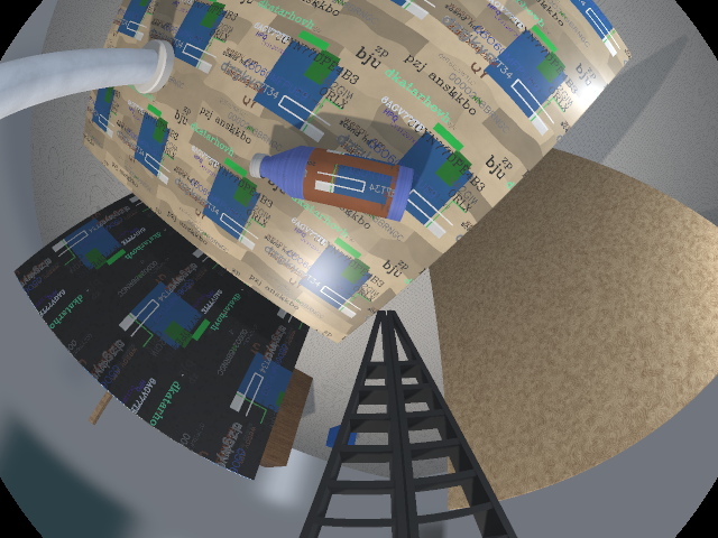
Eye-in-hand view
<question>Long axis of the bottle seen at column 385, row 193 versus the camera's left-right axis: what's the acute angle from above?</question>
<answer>11 deg</answer>
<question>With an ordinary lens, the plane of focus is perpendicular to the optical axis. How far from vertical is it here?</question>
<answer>56 deg</answer>
